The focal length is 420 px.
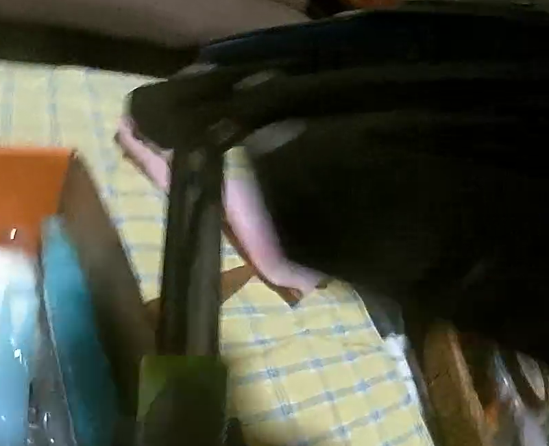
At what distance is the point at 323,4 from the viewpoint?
1488 millimetres

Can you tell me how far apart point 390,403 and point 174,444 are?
325 millimetres

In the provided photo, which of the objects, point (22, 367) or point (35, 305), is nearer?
point (22, 367)

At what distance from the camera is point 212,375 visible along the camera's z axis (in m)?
0.09

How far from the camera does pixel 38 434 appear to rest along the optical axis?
142 millimetres

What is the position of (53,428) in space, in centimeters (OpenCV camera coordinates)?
(-9.3, 8.6, 14.6)

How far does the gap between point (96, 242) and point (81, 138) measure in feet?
0.67

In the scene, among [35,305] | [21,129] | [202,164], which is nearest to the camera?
[202,164]

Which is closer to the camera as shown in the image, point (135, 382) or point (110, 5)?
point (135, 382)

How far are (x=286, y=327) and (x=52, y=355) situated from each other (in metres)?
0.21

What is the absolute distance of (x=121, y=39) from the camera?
85.1 cm

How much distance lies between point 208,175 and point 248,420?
0.22 metres

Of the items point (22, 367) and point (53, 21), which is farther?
point (53, 21)

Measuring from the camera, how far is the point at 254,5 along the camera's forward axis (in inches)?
47.17

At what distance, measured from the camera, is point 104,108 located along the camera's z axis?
0.40 metres

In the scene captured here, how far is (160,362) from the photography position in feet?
0.27

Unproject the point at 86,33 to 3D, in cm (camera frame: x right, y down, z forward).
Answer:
(-37.2, -43.4, 79.6)

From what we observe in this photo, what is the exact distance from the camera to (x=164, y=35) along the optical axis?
2.941ft

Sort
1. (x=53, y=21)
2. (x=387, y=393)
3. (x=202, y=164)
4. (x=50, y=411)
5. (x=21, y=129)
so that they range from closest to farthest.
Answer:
(x=202, y=164) < (x=50, y=411) < (x=21, y=129) < (x=387, y=393) < (x=53, y=21)

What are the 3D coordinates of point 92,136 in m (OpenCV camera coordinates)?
(-0.163, -0.087, 0.365)

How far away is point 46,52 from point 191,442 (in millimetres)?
941

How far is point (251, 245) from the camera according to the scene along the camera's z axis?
361 mm

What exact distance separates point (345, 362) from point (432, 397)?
10.0 centimetres
